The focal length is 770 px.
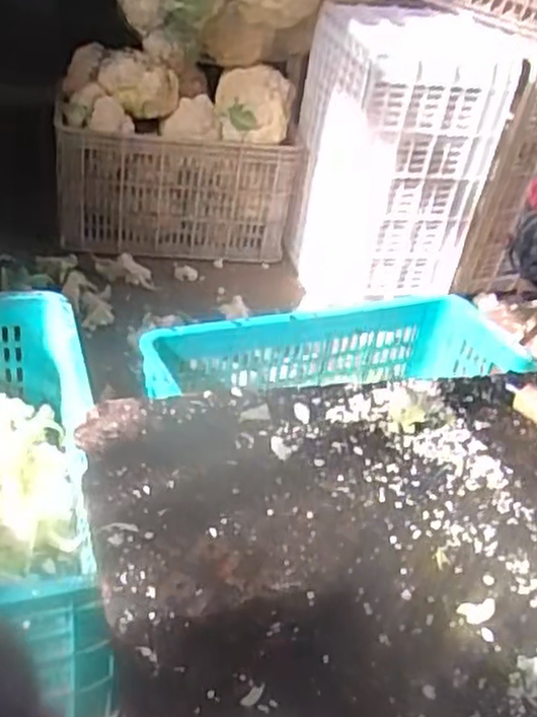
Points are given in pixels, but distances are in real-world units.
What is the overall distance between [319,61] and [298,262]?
407mm

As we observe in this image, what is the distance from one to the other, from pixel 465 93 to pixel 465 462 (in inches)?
38.14

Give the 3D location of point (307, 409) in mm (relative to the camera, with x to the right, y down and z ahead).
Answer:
(38, 53, 780)

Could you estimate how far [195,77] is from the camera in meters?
1.735

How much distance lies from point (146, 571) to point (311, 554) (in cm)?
13.6

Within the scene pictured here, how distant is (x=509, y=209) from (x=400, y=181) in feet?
1.066

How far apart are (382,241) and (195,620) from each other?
120.2 cm

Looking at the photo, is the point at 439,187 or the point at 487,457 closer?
the point at 487,457

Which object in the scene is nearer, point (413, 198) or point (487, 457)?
point (487, 457)

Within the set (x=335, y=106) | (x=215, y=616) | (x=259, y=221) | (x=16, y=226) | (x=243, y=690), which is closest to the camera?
(x=243, y=690)

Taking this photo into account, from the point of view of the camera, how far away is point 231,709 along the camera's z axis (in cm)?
49.1

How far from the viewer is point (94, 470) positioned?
0.665m

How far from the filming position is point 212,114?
1690 millimetres

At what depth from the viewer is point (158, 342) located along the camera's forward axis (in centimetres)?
100.5

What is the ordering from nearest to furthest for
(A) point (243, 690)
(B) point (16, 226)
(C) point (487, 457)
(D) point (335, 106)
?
(A) point (243, 690) < (C) point (487, 457) < (D) point (335, 106) < (B) point (16, 226)

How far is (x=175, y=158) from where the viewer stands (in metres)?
1.629

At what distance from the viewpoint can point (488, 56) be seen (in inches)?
60.70

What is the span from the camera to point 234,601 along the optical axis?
0.568 meters

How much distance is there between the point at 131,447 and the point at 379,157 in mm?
1022

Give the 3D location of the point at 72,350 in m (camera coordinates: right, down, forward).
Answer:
(-0.263, -0.009, 1.034)

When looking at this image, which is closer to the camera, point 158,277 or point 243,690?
point 243,690

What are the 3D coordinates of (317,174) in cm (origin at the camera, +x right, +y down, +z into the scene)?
(9.9, -37.5, 170.2)

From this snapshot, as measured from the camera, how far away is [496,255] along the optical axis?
6.051 ft
